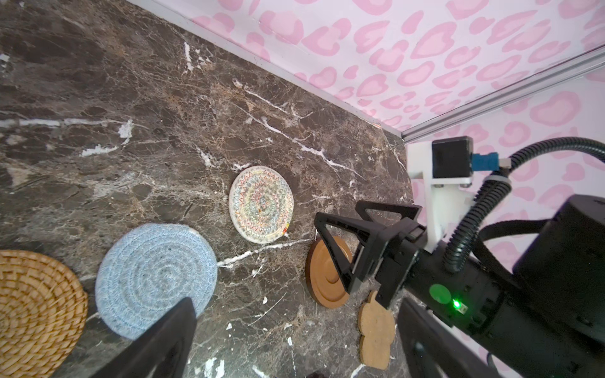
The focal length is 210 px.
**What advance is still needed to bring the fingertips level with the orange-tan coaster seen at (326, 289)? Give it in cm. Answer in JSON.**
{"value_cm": 17.7}

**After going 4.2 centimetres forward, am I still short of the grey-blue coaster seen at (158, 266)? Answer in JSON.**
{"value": true}

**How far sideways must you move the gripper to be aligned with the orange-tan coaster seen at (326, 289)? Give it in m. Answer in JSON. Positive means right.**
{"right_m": 0.055}

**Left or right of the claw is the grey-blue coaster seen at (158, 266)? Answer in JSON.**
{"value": "left"}

